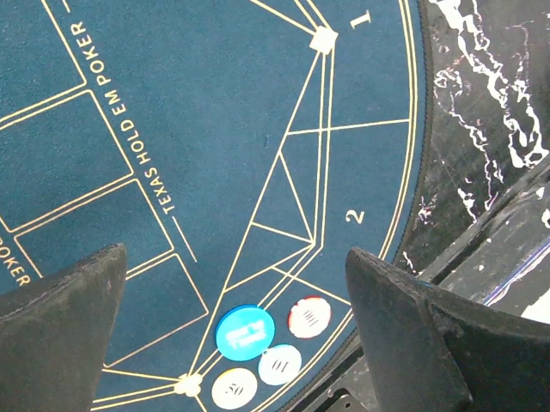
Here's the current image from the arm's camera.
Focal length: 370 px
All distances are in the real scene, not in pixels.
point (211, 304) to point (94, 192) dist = 0.12m
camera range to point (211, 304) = 0.29m
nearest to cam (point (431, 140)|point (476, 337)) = Point (476, 337)
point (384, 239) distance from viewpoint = 0.34m
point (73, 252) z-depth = 0.24m
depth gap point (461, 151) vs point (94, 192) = 0.11m
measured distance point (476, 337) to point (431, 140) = 0.29m
